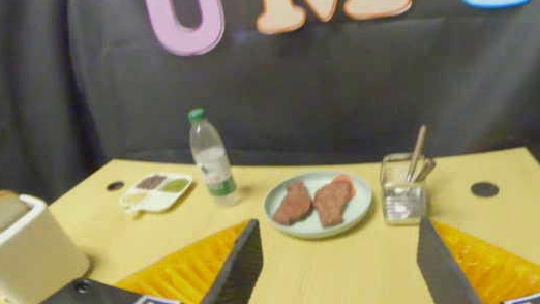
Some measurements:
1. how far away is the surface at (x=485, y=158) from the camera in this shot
I'd estimate 66.9 cm.
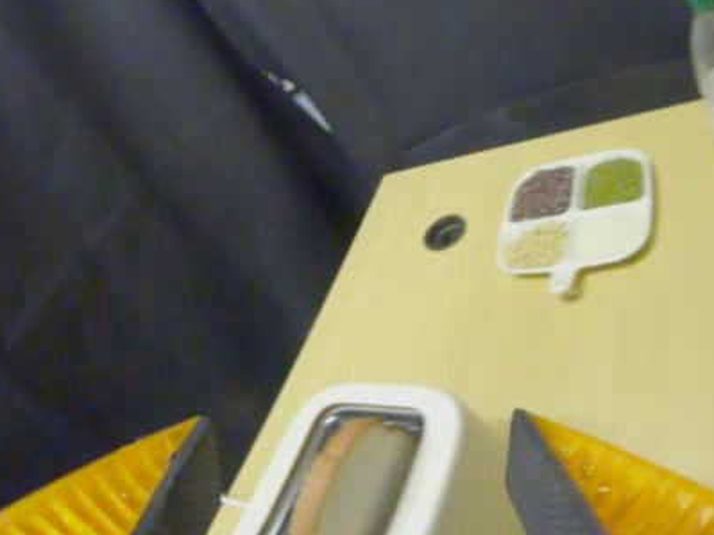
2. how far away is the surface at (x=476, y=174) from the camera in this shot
I'd estimate 73.9 cm.
